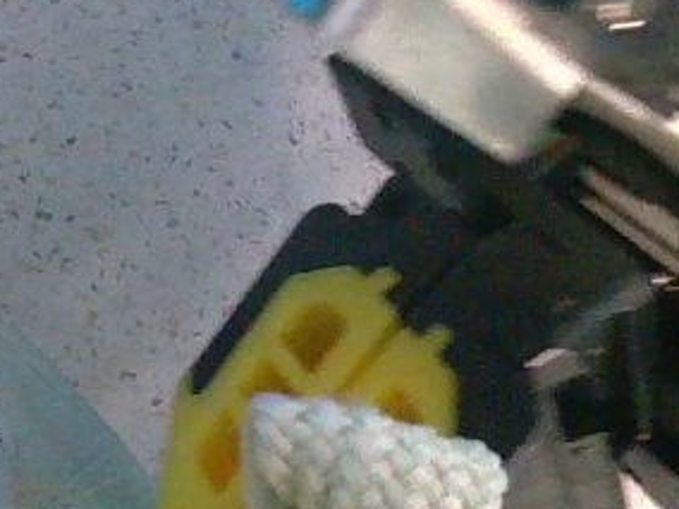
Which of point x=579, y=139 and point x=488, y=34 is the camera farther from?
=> Point x=579, y=139.
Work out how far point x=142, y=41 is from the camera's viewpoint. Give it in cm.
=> 31.2 centimeters.
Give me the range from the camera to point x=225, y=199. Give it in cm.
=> 30.2 centimeters.
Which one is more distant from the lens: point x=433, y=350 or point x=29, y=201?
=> Point x=29, y=201.
